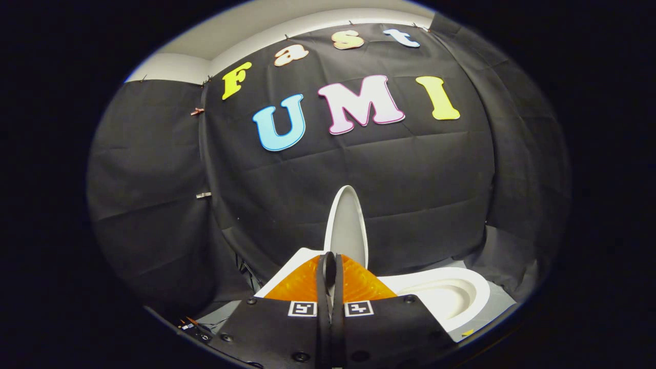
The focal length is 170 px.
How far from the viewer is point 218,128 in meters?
0.864

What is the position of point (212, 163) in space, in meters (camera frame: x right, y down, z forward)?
(-0.815, -0.214, 0.915)

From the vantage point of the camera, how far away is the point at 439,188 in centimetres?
64.8

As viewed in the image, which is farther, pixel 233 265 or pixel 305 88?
pixel 233 265

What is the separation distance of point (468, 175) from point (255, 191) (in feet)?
3.611

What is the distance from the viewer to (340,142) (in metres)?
0.701

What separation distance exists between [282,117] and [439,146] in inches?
30.18

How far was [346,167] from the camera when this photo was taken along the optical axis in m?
0.716

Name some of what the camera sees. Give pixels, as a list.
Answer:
- white toilet lid (347, 225)

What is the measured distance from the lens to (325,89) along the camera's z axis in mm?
676

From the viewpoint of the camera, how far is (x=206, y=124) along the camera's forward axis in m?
0.891

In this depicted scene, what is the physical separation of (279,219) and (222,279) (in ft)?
2.505

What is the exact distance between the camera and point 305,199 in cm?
79.3

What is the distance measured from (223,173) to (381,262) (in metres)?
1.106

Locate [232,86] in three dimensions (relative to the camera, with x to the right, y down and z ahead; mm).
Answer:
(-713, -855, 809)

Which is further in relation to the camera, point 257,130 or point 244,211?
point 244,211

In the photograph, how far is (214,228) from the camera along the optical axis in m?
0.930
